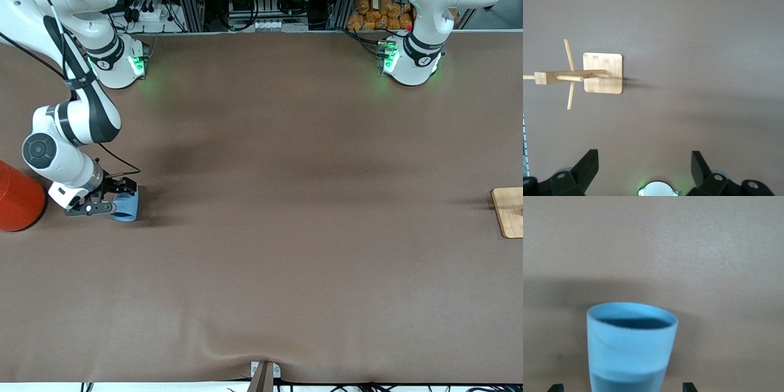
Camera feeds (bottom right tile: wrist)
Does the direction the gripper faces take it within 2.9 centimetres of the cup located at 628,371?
Yes
